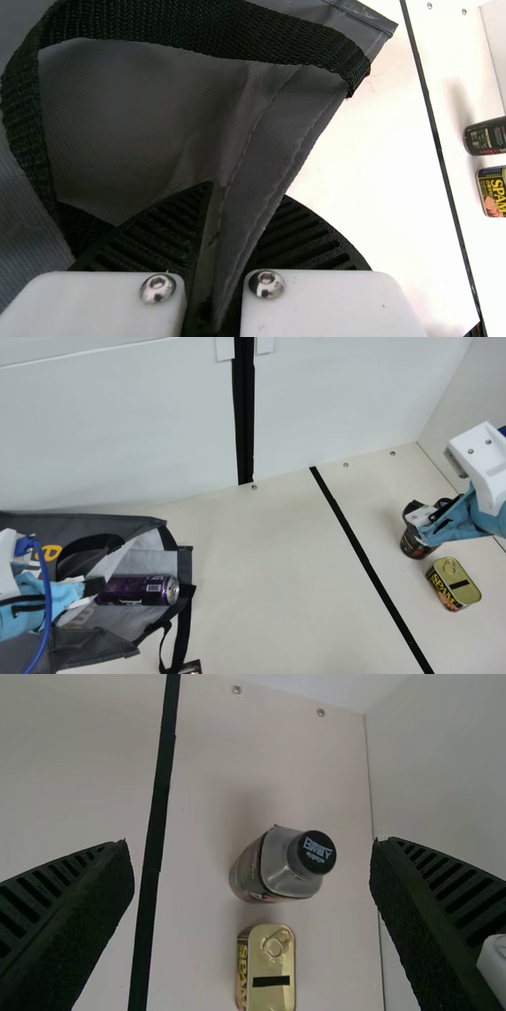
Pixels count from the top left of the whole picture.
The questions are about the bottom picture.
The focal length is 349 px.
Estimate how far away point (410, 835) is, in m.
0.458
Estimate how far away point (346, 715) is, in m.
0.575
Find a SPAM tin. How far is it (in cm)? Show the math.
Position in the image: (270, 973)
Endpoints: (236, 974), (294, 974)
Size in pixels = 294 - 236 = 58 px
Real size ≈ 6.4 cm
Depth = focal length · real size / size in pixels = 349 · 6.4 / 58 = 38.5 cm
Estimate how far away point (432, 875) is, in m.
0.090
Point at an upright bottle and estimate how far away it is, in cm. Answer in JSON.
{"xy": [281, 865], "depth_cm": 30.7}
